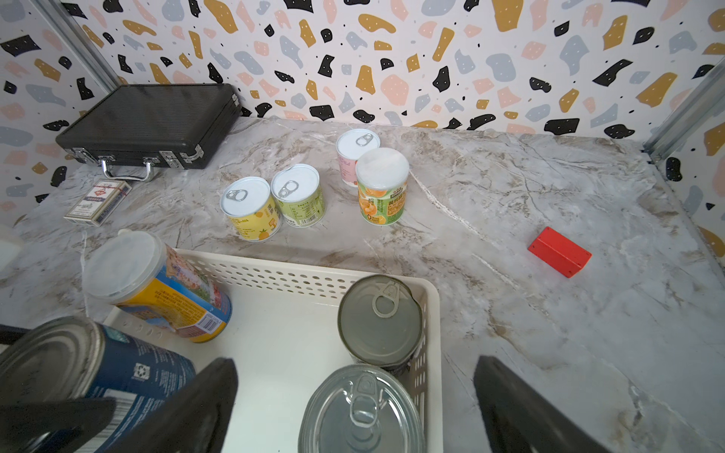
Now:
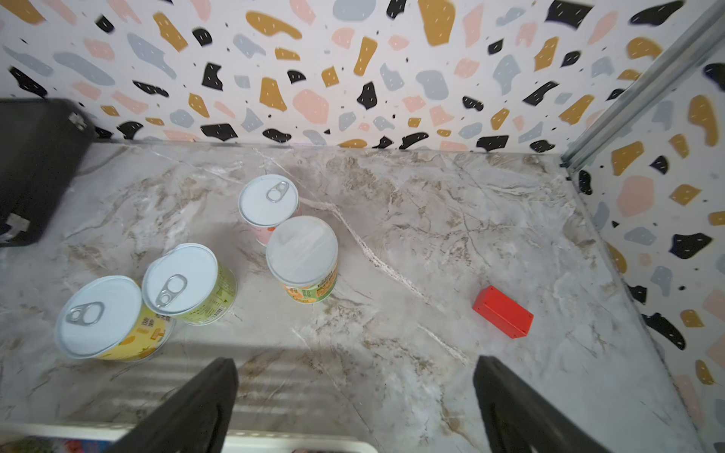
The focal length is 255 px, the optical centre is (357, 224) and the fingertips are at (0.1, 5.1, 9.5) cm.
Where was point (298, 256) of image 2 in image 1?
[378, 170]
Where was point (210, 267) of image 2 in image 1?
[314, 179]
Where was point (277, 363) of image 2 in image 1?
[351, 259]
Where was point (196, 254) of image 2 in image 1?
[306, 171]
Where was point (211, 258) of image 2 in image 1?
[315, 175]
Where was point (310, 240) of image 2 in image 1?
[388, 161]
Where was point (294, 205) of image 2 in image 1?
[376, 149]
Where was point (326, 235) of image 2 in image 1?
[401, 160]
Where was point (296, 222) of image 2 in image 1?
[378, 150]
